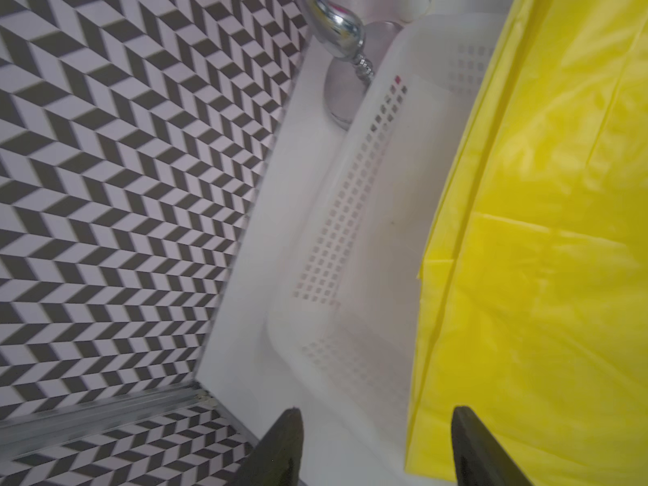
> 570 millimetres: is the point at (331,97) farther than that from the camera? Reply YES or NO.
NO
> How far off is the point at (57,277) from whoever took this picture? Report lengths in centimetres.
The depth is 35.5 centimetres.
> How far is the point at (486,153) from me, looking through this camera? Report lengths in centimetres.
Looks like 16.1 centimetres.
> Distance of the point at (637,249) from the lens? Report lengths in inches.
I'd say 5.1 inches.
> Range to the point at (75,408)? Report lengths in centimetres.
Roughly 40.8 centimetres.
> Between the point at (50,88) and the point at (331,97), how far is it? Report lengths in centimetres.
32.1 centimetres
